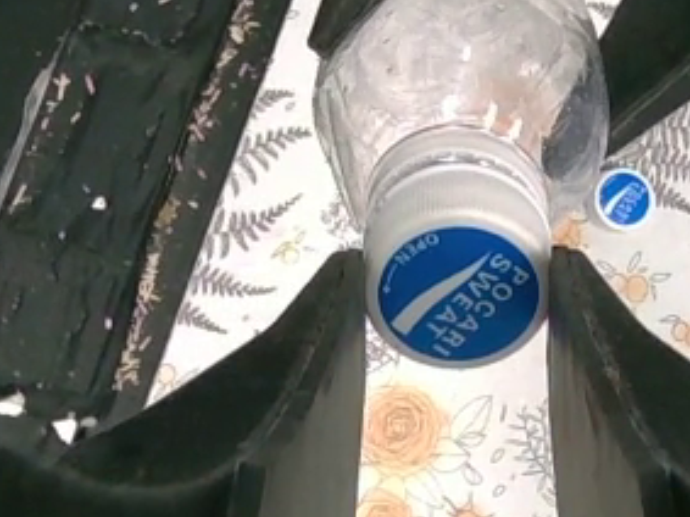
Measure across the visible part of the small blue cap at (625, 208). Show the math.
True size ≈ 2.8 cm
Endpoints: (625, 169), (625, 230)
Size in pixels = 230 - 169 = 61 px
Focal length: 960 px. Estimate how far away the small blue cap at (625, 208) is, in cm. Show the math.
Depth = focal length · true size / size in pixels = 960 · 2.8 / 61 = 44.1 cm
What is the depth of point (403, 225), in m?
0.14
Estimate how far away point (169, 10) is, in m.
0.44
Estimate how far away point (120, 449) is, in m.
0.07
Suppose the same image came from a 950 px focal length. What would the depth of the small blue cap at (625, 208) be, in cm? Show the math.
Depth = focal length · true size / size in pixels = 950 · 2.8 / 61 = 43.6 cm
